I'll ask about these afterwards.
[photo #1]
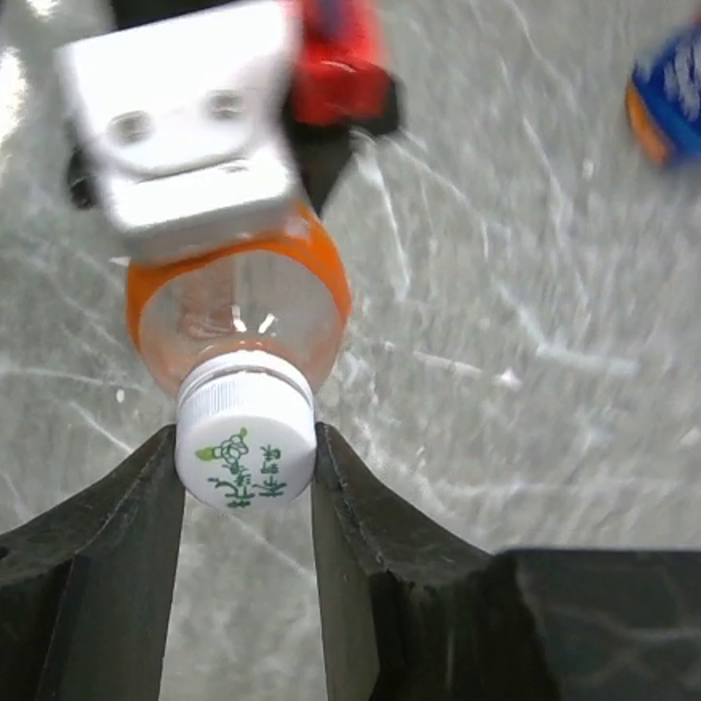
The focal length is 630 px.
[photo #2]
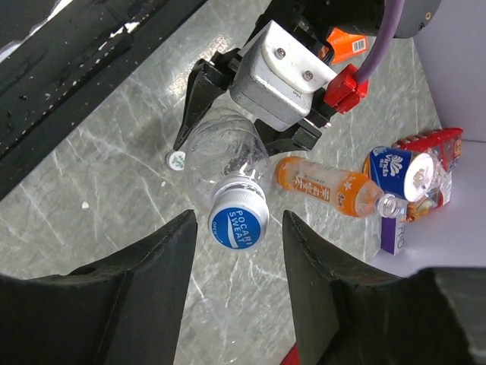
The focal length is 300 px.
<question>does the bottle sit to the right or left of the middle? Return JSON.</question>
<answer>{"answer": "right"}</answer>
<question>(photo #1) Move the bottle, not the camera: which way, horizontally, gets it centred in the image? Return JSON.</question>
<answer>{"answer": "right"}</answer>
